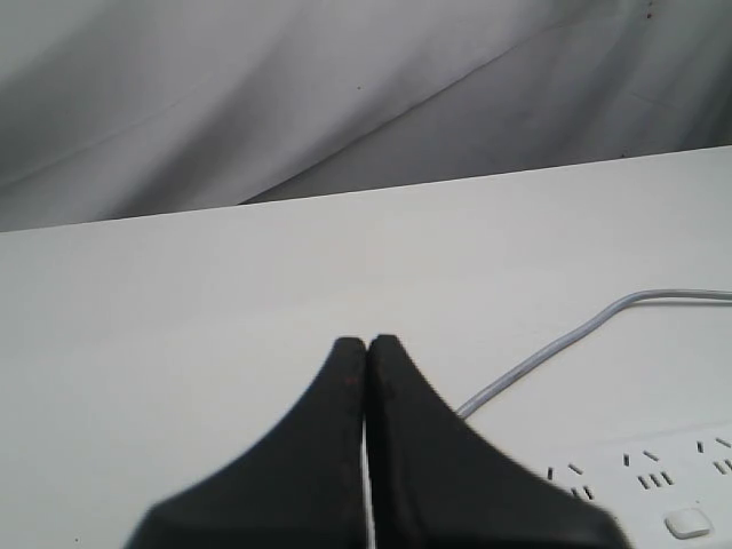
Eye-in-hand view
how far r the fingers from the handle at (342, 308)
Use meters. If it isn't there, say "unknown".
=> unknown
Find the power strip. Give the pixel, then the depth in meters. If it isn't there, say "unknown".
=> (663, 471), 0.278 m
